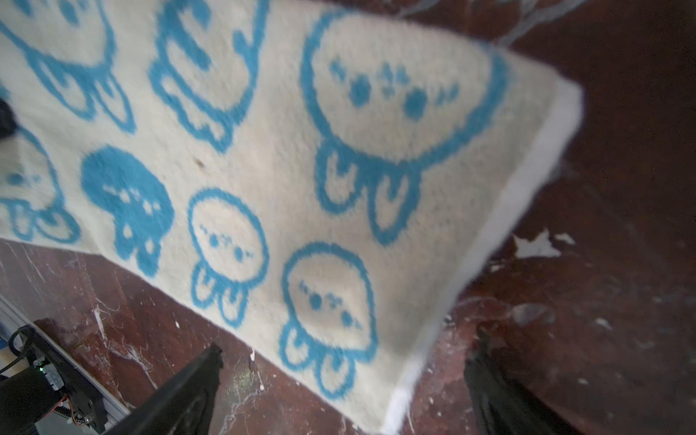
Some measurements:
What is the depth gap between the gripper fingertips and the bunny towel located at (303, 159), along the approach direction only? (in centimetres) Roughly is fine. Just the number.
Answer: 3
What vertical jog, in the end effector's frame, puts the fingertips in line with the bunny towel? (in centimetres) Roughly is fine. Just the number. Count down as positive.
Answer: -6
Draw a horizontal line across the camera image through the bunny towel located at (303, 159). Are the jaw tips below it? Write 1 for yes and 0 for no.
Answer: 1
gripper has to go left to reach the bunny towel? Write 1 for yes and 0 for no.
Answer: 1
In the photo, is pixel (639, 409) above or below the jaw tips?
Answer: below
